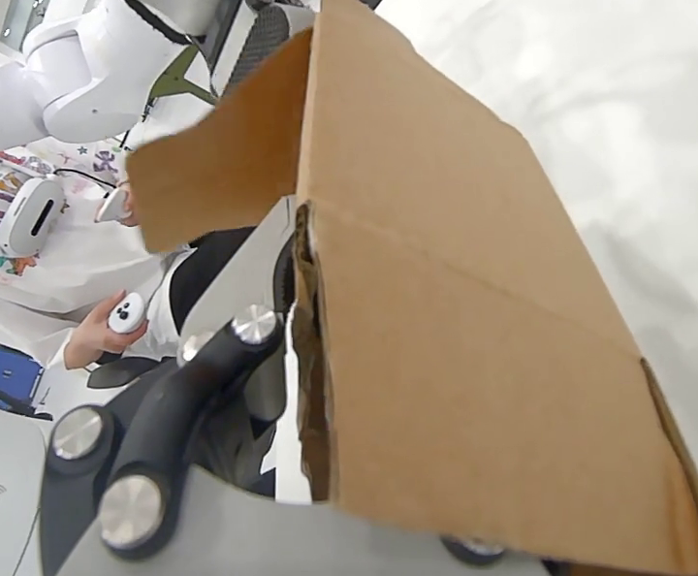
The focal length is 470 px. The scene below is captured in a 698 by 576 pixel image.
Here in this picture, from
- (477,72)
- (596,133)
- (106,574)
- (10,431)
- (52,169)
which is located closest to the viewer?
(106,574)

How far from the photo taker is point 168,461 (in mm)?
69

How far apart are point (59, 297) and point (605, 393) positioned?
37.81 inches

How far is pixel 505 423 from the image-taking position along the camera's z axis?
0.250 feet

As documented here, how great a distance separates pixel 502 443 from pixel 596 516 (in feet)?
0.070

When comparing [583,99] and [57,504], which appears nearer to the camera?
[57,504]

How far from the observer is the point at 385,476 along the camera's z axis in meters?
0.061

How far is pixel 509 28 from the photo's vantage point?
1.077ft

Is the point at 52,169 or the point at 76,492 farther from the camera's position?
the point at 52,169

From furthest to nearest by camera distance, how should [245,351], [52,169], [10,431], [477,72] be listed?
[52,169], [10,431], [477,72], [245,351]

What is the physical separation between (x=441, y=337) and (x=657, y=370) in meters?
0.179

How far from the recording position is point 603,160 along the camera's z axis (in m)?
0.248

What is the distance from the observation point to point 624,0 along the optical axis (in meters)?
0.252

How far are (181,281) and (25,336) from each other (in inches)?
12.50

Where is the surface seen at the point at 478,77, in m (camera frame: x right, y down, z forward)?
(0.103, -0.167, 0.346)

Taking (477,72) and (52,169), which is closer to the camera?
(477,72)

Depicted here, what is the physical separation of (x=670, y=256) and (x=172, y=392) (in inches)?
8.78

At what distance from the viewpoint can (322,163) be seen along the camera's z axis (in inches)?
3.34

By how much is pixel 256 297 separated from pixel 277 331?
0.014 m

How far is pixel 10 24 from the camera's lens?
15.274 feet

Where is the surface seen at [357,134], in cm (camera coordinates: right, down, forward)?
(0.1, -3.4, 9.7)

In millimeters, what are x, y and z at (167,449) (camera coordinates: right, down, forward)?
(-26, 23, 70)

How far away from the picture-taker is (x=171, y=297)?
0.851 meters
